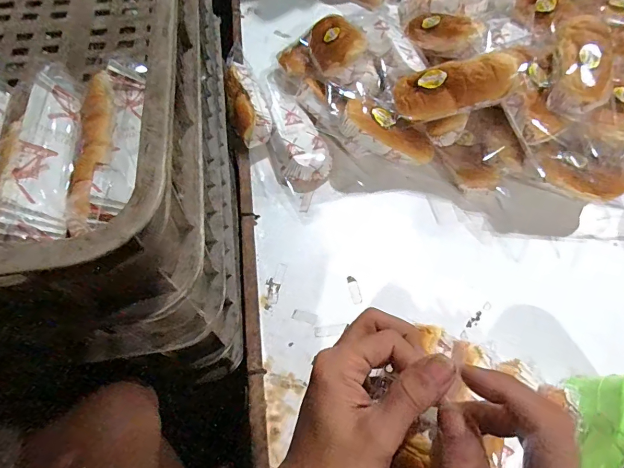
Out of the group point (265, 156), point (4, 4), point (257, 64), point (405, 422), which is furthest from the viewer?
point (257, 64)

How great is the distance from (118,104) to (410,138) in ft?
1.344

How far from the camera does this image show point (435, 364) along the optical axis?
210 mm

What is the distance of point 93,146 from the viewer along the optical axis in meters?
0.221

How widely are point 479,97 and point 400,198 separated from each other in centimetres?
16.8

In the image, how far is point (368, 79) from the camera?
0.579m

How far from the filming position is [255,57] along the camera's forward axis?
2.294 feet

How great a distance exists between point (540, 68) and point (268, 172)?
406mm

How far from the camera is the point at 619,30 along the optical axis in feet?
1.939

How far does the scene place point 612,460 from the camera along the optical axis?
33.6cm

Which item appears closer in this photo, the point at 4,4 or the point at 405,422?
the point at 405,422

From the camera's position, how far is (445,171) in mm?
578

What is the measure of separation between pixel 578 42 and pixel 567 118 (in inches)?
4.31

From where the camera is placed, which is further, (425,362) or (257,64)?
(257,64)

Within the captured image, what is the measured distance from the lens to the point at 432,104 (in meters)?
0.517

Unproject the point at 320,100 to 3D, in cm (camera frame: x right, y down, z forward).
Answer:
(1.4, -20.3, 58.3)

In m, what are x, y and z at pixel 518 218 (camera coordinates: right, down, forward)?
(0.318, -0.024, 0.588)

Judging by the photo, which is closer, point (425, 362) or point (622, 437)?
point (425, 362)

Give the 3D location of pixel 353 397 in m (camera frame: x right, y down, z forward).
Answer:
(0.024, 0.094, 0.220)

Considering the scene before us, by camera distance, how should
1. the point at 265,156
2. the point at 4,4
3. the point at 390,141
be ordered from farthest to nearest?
the point at 265,156
the point at 390,141
the point at 4,4

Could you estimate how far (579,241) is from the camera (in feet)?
1.833

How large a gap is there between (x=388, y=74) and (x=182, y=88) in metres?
0.358

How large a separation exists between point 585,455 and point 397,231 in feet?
1.023
